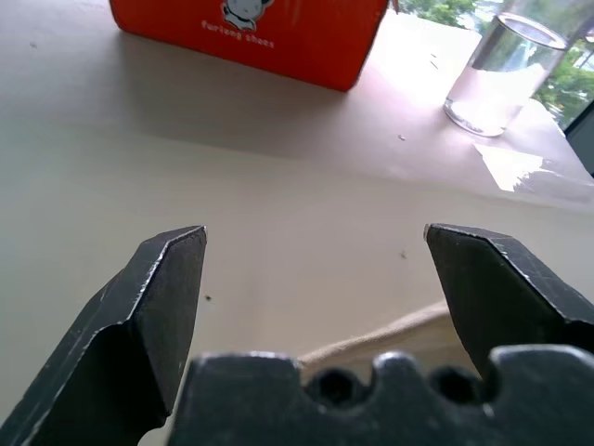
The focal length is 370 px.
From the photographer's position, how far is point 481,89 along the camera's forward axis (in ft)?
1.081

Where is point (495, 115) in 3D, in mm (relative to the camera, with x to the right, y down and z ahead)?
(188, -100, 336)

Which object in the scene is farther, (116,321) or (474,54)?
(474,54)

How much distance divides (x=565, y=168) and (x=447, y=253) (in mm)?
347

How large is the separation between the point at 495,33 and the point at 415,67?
12.7 cm

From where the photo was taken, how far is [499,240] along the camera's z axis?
2.98 inches

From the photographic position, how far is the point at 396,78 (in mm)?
398

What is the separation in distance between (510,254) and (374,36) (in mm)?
281

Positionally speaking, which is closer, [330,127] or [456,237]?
[456,237]

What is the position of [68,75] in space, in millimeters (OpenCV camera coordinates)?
(-160, -105, 258)

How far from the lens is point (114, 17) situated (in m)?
0.306

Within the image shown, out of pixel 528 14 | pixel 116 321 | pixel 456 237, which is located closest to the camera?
pixel 116 321

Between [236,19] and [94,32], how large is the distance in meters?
0.125

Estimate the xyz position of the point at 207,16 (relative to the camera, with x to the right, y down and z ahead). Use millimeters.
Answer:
(-69, -167, 294)

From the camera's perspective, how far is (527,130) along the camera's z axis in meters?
0.386

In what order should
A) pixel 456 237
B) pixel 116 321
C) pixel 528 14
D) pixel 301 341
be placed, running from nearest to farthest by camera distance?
pixel 116 321, pixel 456 237, pixel 301 341, pixel 528 14

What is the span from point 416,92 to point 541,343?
37.2 centimetres

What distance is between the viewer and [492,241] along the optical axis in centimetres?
7.5

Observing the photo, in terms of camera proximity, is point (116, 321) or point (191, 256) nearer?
point (116, 321)

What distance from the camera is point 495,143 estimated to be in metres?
0.349

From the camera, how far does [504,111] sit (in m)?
0.332

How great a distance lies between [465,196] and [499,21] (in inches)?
6.13

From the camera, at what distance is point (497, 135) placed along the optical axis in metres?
0.356
